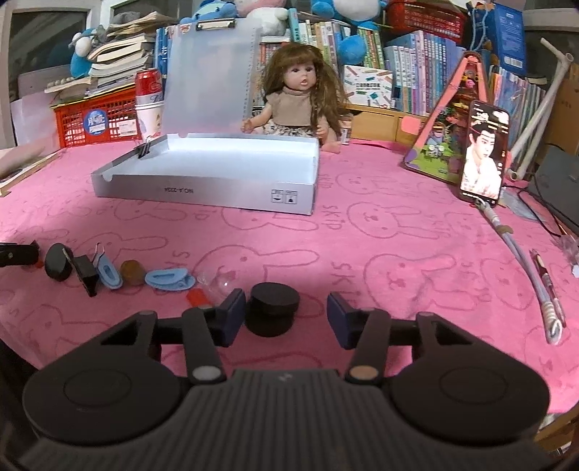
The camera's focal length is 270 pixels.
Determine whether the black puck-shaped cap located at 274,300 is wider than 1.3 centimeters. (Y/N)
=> Y
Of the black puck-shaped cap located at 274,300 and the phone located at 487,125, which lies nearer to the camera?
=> the black puck-shaped cap
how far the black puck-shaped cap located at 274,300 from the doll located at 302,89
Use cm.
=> 46.6 centimeters
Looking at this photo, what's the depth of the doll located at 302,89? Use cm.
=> 49.0 centimeters
